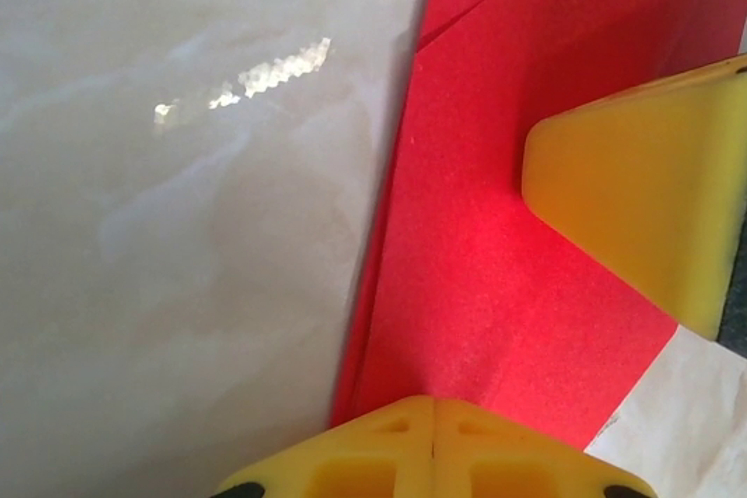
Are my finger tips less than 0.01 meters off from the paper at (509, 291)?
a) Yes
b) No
b) No
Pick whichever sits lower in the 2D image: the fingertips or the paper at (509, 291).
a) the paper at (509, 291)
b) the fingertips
b) the fingertips
